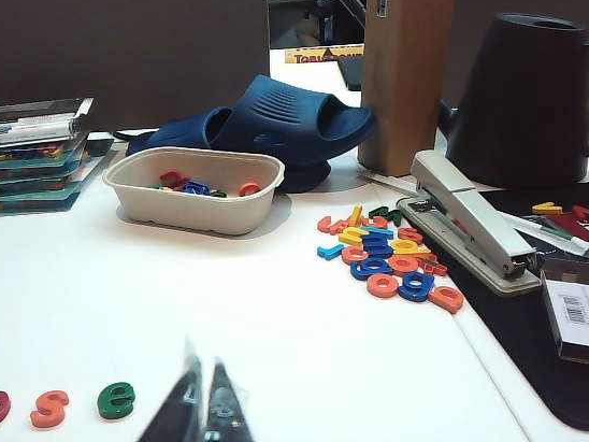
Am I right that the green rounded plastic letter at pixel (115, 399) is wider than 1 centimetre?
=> yep
